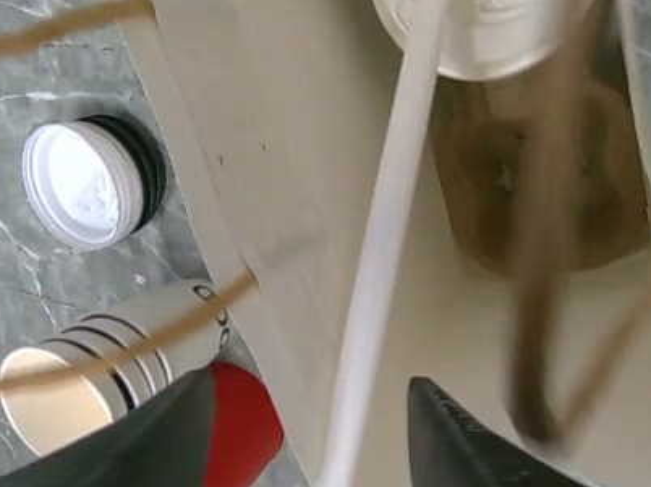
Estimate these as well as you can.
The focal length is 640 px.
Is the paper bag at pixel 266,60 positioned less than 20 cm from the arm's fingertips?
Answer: yes
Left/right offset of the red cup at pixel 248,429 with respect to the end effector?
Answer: 6.4 cm to the left
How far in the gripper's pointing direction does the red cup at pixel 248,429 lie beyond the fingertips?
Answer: around 16.4 cm
